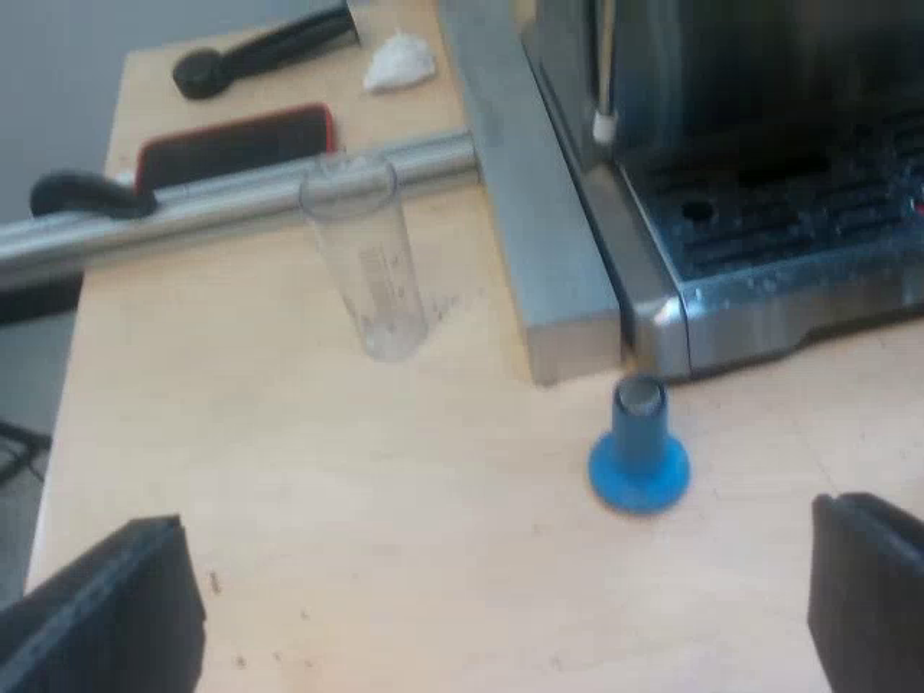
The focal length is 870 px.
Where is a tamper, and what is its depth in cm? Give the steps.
Position in the image: (638, 459)
Edge pixels: (595, 445), (682, 445)
Apparent size = 682 - 595 = 87 px
Actual size ≈ 4.3 cm
Distance from the camera = focal length · actual size / apparent size = 870 · 4.3 / 87 = 43.0 cm
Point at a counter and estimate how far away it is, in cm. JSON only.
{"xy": [360, 563], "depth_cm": 43.9}
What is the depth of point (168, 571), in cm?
11.0
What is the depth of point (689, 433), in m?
0.46
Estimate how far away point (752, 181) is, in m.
0.49
